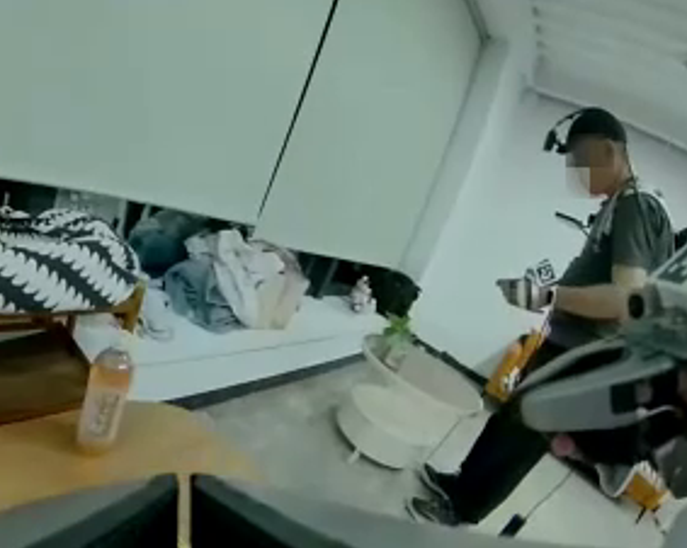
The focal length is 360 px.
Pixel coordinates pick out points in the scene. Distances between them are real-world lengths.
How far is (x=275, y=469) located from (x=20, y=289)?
4.051 ft

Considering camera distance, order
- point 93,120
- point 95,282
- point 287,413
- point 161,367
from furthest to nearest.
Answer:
1. point 287,413
2. point 161,367
3. point 93,120
4. point 95,282

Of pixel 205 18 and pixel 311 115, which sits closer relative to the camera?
pixel 205 18

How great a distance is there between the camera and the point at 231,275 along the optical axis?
1273 millimetres

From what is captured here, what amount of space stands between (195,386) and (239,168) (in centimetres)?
83.7

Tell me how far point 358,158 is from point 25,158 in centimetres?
153.8

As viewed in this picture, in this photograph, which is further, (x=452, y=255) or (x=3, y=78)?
(x=452, y=255)

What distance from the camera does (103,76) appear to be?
719 millimetres

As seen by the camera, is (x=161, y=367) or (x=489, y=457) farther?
(x=489, y=457)

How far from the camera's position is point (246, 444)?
4.365 feet

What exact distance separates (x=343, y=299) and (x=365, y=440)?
1.11m

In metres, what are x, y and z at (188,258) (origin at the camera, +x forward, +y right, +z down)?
(1.342, -0.593, -0.069)

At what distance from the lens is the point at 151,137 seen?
91.0cm

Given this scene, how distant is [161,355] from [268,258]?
553mm

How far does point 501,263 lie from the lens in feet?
12.06

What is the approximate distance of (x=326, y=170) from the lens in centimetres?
171.8

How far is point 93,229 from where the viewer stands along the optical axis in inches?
19.26

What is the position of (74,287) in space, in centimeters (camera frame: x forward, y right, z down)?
(39.0, -34.7, 1.4)

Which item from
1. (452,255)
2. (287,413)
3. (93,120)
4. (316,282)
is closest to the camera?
(93,120)

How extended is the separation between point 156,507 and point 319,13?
1.59 m

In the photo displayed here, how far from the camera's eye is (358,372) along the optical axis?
8.364ft

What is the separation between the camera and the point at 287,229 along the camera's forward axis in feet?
5.43

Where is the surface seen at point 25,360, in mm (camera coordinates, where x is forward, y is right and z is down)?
(537, -629, 178)
